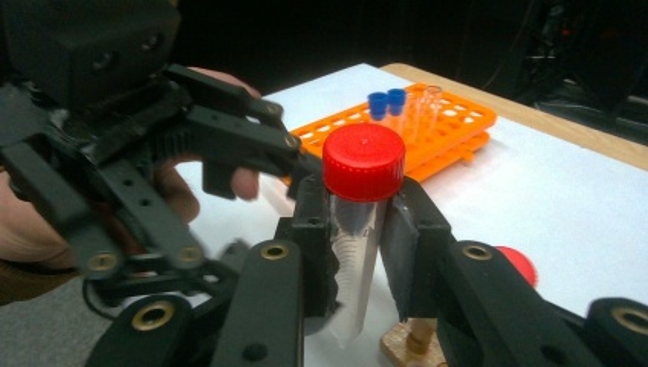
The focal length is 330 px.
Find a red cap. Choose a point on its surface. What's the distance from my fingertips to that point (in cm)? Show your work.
Where the fingertips would meet: pixel (349, 208), depth: about 11.2 cm
Red cap: pixel (362, 155), depth: about 7.0 cm
Ahead = object depth - fingertip depth = 7.0 - 11.2 = -4.2 cm
Right of the fingertips: about -0.1 cm
Down from the fingertips: about -1.4 cm
Total distance = sqrt(ahead^2 + right^2 + down^2) = sqrt((-4.2)^2 + (-0.1)^2 + (-1.4)^2) = 4.4 cm
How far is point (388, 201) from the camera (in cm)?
8.3
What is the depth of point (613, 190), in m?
0.338
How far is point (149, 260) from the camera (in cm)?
9.6
